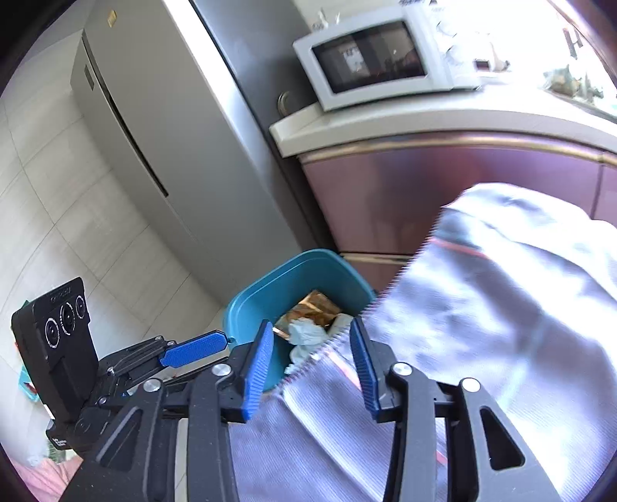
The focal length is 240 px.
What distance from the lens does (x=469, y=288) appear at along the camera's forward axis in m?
0.16

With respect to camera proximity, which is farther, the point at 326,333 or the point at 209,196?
the point at 209,196

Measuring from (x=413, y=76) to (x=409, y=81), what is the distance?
18 mm

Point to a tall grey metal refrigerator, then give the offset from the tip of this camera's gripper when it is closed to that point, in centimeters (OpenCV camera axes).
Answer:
[147, 128], offset (-51.1, -47.3, 38.4)

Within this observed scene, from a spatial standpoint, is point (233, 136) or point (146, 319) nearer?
point (233, 136)

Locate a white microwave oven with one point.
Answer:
(370, 58)

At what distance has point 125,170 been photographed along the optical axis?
76.3 centimetres

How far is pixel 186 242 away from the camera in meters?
1.00

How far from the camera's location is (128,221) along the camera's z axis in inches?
39.42

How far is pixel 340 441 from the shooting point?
0.13 meters

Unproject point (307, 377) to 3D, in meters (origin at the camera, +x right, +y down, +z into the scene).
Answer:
(-0.002, 0.088, 0.176)

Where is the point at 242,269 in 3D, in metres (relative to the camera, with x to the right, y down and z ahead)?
(-0.267, 0.007, 0.915)

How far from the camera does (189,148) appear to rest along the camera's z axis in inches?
20.51

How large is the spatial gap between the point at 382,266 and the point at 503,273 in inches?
21.43

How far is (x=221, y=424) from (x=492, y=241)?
237 mm

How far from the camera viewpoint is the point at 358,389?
0.487 feet

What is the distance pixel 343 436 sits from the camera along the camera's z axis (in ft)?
0.43

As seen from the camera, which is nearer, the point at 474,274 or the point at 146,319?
the point at 474,274

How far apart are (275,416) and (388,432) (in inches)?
3.42
